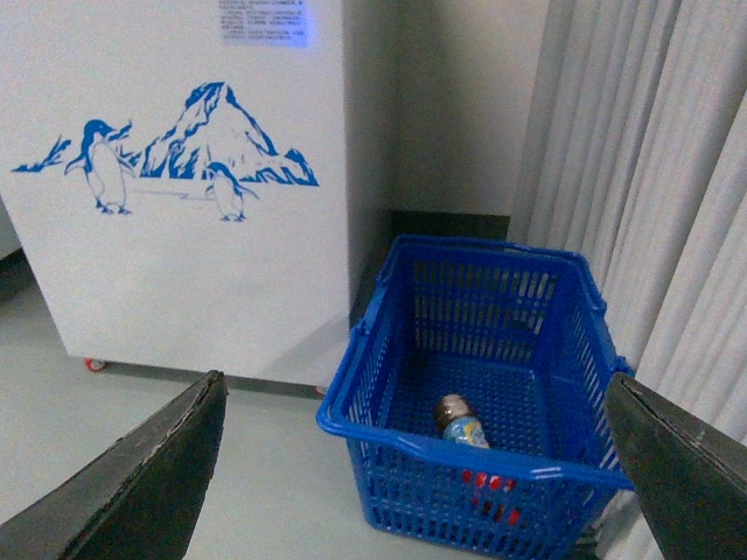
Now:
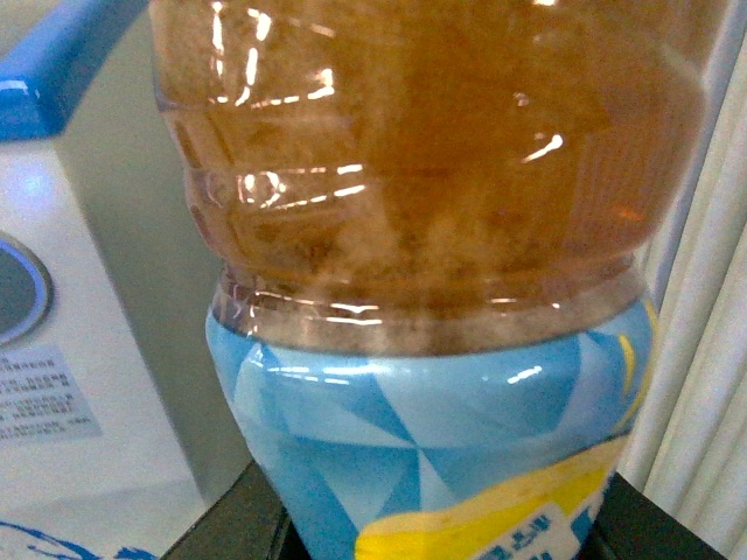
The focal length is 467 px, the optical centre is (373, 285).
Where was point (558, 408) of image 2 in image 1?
moved
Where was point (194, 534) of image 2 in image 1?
on the gripper
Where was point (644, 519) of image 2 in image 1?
on the gripper
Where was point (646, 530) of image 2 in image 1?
on the gripper
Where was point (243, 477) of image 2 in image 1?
on the gripper
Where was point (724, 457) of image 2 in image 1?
out of view
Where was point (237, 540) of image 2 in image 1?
on the gripper
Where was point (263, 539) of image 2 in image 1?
on the gripper
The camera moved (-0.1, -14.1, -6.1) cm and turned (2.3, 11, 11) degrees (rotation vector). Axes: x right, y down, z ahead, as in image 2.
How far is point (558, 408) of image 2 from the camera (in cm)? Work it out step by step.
Match in image 1: it moved, so can't triangulate
Estimated depth ≈ 6.8 cm
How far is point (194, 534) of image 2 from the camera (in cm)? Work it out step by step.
Match in image 1: it moves with the camera, so can't triangulate
Estimated depth ≈ 5.9 cm
